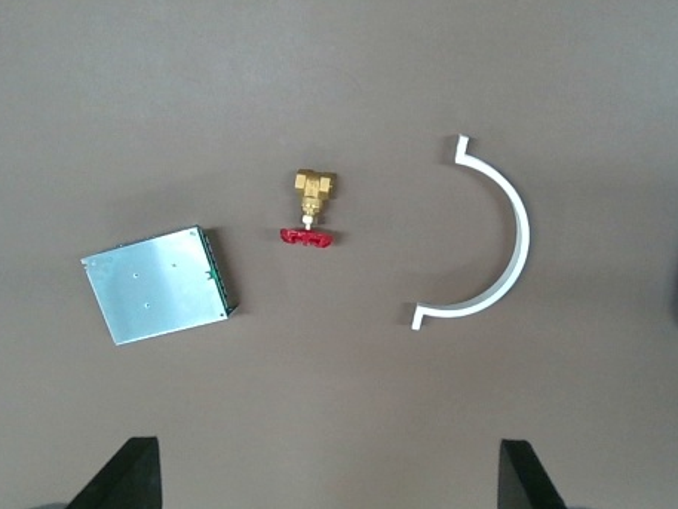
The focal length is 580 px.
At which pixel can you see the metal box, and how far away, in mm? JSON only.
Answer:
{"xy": [156, 281], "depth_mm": 590}

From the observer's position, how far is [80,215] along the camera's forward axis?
2.041ft

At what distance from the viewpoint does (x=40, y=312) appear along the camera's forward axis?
0.656 m

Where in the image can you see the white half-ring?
(522, 239)

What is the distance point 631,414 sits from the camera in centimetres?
60.0

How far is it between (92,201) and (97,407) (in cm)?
24.2

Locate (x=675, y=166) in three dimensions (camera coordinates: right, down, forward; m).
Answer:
(0.324, -0.084, 0.535)

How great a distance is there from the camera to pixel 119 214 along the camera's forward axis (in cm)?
61.6

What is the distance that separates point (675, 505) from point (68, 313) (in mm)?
709

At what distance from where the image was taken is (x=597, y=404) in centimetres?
60.1

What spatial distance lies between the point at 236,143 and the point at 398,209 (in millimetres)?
176

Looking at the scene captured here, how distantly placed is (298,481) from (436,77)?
47.0 cm

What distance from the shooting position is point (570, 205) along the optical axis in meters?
0.556

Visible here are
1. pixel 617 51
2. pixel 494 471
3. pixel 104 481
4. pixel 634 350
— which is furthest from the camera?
pixel 494 471

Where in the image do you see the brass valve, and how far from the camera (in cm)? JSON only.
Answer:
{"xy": [310, 207], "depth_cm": 56.2}

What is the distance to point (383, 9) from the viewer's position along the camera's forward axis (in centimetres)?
53.5

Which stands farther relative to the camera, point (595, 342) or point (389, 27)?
point (595, 342)

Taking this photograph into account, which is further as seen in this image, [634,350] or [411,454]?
[411,454]

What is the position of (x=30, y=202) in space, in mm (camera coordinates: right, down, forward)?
(-329, -55, 625)

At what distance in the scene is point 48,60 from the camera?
586 mm
